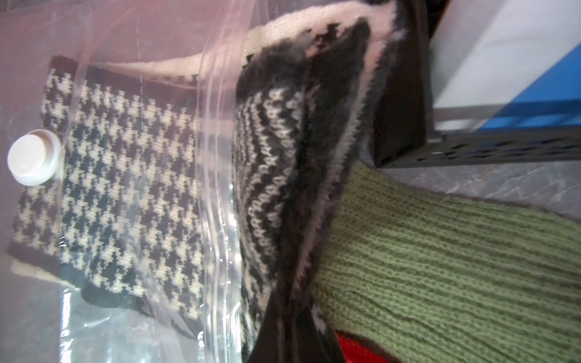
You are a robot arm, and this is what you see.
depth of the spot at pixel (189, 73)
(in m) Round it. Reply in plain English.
The spot at pixel (189, 73) lies at roughly 0.20 meters from the camera.
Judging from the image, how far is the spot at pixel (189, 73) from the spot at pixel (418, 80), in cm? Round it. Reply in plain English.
The vector from the spot at pixel (189, 73) to the spot at pixel (418, 80) has a length of 19 centimeters.
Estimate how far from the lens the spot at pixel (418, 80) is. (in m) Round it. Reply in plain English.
Looking through the camera, the spot at pixel (418, 80) is about 0.10 meters away.
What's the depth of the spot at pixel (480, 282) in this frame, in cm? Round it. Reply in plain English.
From where the picture was taken, the spot at pixel (480, 282) is about 14 centimeters away.
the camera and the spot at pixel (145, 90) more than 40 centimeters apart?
no
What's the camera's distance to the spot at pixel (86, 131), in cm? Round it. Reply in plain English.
The camera is separated from the spot at pixel (86, 131) by 22 centimeters.
